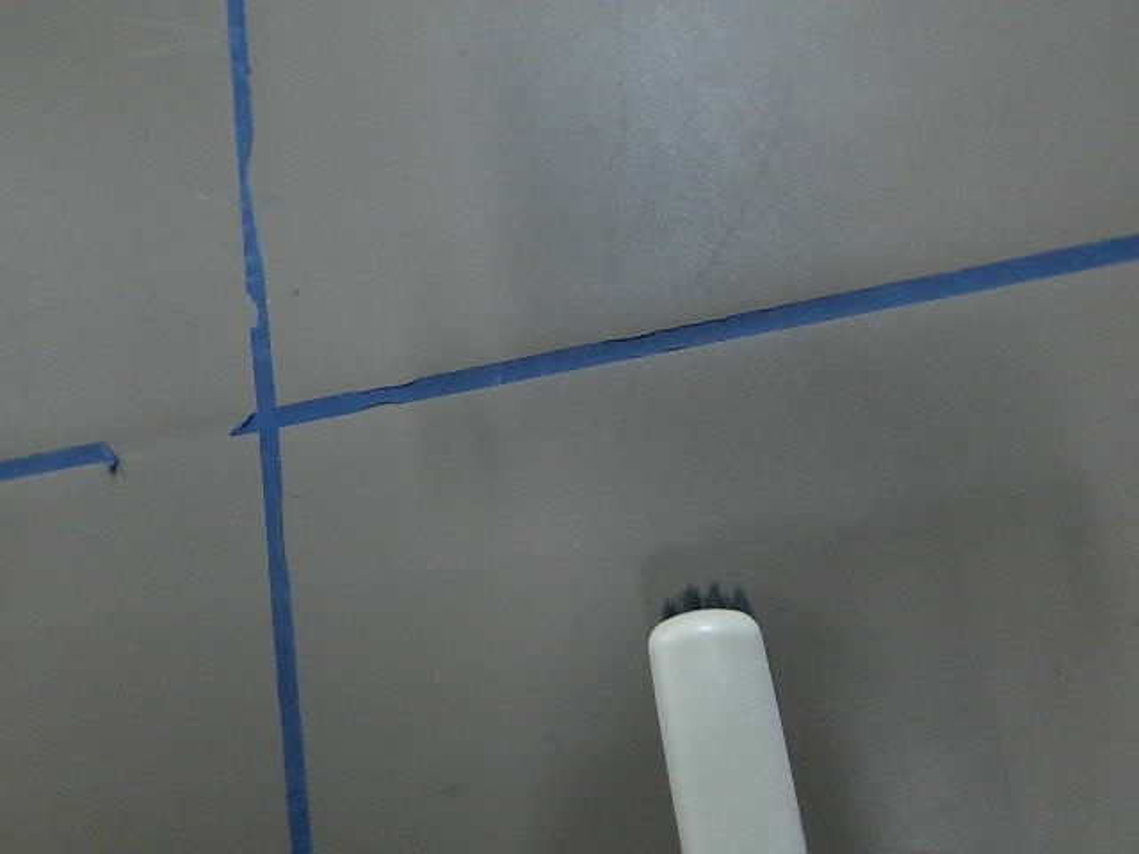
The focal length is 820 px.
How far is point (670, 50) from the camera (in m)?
0.366
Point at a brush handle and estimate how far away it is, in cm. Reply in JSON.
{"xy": [721, 730], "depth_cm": 27.4}
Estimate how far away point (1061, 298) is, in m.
0.319
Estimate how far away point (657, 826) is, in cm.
32.6
